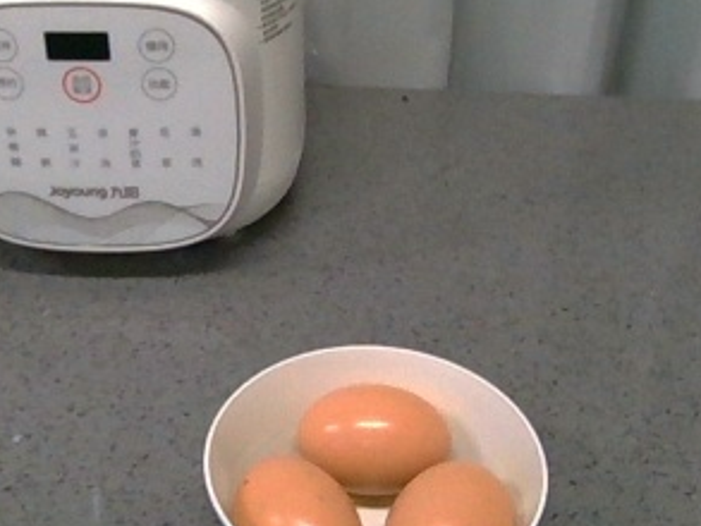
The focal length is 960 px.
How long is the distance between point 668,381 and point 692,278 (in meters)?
0.097

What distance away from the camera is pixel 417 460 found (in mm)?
357

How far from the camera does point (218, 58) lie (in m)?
0.434

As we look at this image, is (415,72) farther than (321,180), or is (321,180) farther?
(415,72)

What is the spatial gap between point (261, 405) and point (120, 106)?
0.545 feet

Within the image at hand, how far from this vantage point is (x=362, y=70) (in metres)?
0.737

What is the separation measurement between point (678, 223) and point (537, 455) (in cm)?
28.5

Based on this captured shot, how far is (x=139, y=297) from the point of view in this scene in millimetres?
493

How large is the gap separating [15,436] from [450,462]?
0.188 m

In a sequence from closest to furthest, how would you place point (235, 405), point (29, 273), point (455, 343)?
point (235, 405) → point (455, 343) → point (29, 273)

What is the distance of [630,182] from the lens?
620 mm

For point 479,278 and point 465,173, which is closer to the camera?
point 479,278

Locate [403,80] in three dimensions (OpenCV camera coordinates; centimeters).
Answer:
(4.0, -14.3, 74.2)

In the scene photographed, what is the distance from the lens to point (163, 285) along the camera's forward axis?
50.3 centimetres

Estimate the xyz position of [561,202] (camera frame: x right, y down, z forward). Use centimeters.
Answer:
(12.8, -3.8, 59.5)

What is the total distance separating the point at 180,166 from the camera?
1.516 ft

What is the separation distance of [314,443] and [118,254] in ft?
0.697

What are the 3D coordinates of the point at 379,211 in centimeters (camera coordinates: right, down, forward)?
(1.7, -3.1, 57.9)

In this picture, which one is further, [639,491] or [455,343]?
[455,343]

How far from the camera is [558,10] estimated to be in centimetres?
71.7

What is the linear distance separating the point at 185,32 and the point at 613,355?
0.253 m

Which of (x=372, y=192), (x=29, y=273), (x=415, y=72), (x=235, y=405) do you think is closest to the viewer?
(x=235, y=405)

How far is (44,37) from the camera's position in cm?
42.1
